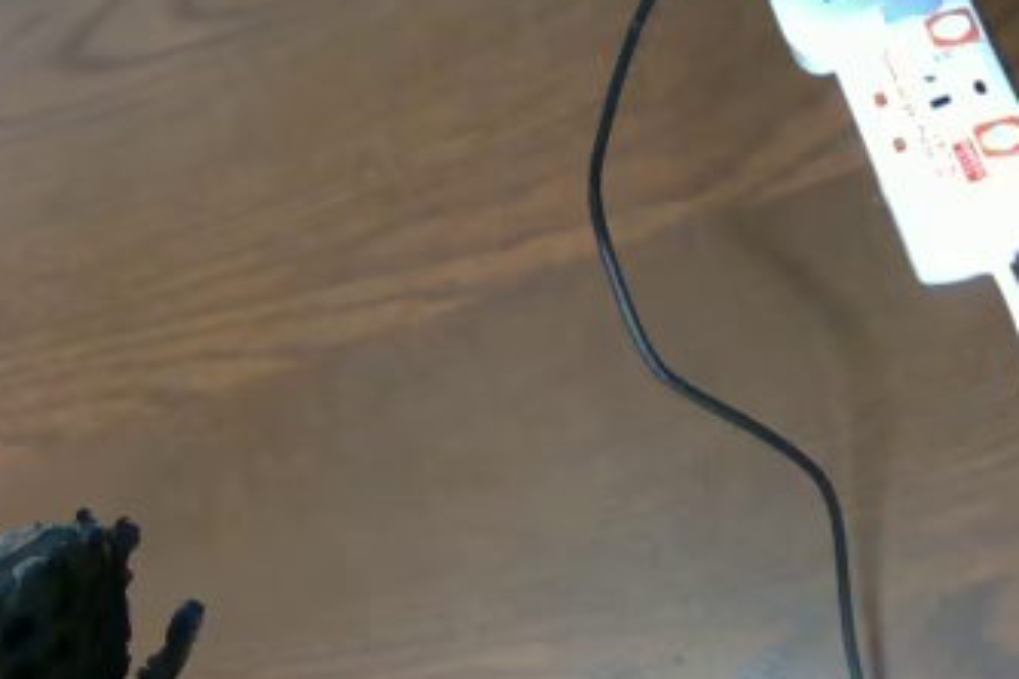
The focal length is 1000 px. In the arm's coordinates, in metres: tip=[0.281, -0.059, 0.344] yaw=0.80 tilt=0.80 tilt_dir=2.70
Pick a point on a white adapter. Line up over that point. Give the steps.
White adapter: at (879, 19)
Going straight down, the gripper lands at: (850, 542)
Gap right in the image ≈ 0.032 m
Gap up in the image ≈ 0.205 m
Image right, in the arm's axes = (cos(yaw), sin(yaw)) = (cos(0.80), sin(0.80)) = (0.697, 0.717)
Image up, in the arm's axes = (-sin(yaw), cos(yaw)) = (-0.717, 0.697)
Move = gap right * image right + gap up * image up = 0.032 * (0.697, 0.717) + 0.205 * (-0.717, 0.697) = (-0.125, 0.166) m
Goal = tip + move = (0.281, -0.059) + (-0.125, 0.166) = (0.156, 0.107) m
Length of the move = sqrt((-0.125)^2 + 0.166^2) = 0.208 m
Lined up before moving (within 0.02 m)? 0.208 >= 0.02, so no
